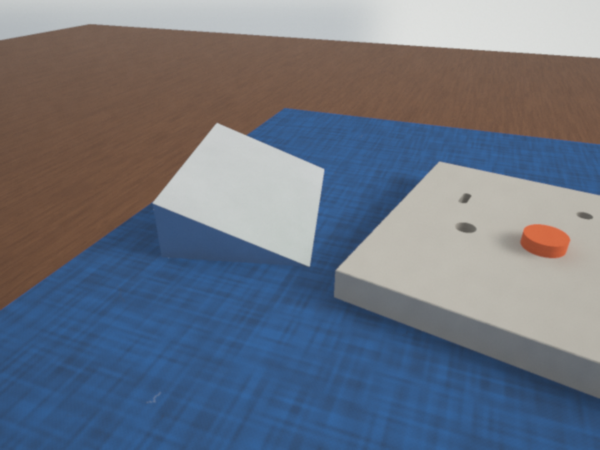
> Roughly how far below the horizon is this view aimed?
30°
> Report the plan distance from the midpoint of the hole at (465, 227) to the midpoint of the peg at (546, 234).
47 millimeters
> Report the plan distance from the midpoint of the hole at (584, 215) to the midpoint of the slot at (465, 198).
79 millimeters
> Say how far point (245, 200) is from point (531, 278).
190 millimeters
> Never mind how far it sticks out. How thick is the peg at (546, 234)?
26 millimeters
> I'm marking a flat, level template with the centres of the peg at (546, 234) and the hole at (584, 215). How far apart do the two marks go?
60 millimeters
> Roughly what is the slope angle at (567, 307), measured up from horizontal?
0°
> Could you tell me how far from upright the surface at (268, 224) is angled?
68°
